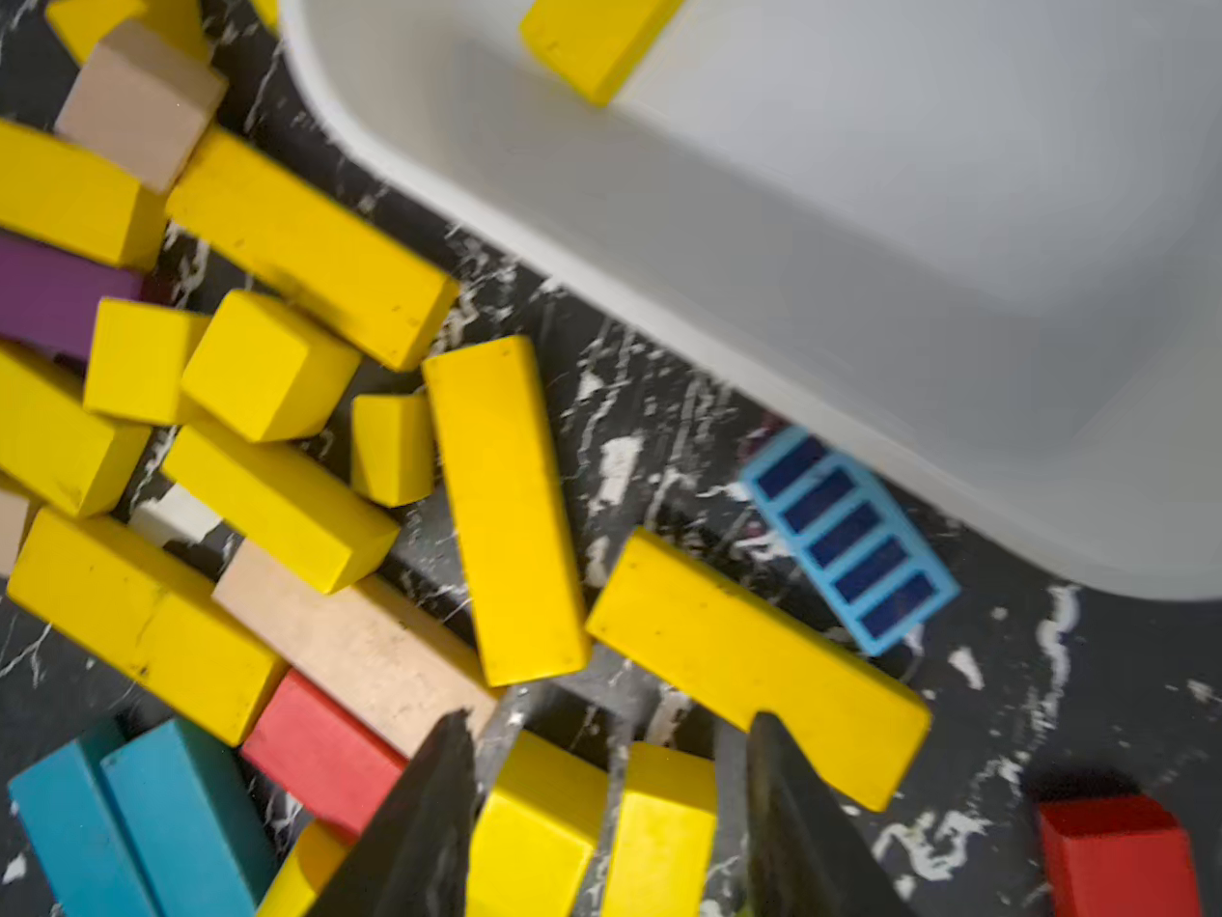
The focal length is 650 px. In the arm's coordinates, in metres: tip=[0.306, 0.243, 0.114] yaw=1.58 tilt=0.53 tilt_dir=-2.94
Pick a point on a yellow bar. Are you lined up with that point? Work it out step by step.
Yellow bar: at (673, 618)
Going straight down, the gripper lands at: (649, 592)
Offset right in the image ≈ 0.006 m
Offset up in the image ≈ -0.006 m
Image right, in the arm's axes = (cos(yaw), sin(yaw)) = (cos(1.58), sin(1.58)) = (-0.009, 1.000)
Image up, in the arm's axes = (-sin(yaw), cos(yaw)) = (-1.000, -0.009)
Move = offset right × image right + offset up × image up = 0.006 × (-0.009, 1.000) + (-0.006) × (-1.000, -0.009) = (0.006, 0.006) m
New position = tip + move = (0.306, 0.243) + (0.006, 0.006) = (0.312, 0.249) m
Distance to move = √(0.006² + 0.006²) = 0.008 m
Lined up (within 0.02 m)? 0.008 < 0.02, so yes
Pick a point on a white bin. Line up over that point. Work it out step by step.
White bin: at (1072, 159)
Going straight down, the gripper lands at: (649, 592)
Offset right in the image ≈ 0.116 m
Offset up in the image ≈ 0.113 m
Image right, in the arm's axes = (cos(yaw), sin(yaw)) = (cos(1.58), sin(1.58)) = (-0.009, 1.000)
Image up, in the arm's axes = (-sin(yaw), cos(yaw)) = (-1.000, -0.009)
Move = offset right × image right + offset up × image up = 0.116 × (-0.009, 1.000) + 0.113 × (-1.000, -0.009) = (-0.114, 0.115) m
New position = tip + move = (0.306, 0.243) + (-0.114, 0.115) = (0.192, 0.358) m
Distance to move = √((-0.114)² + 0.115²) = 0.162 m
Lined up before moving (within 0.02 m)? 0.162 ≥ 0.02, so no
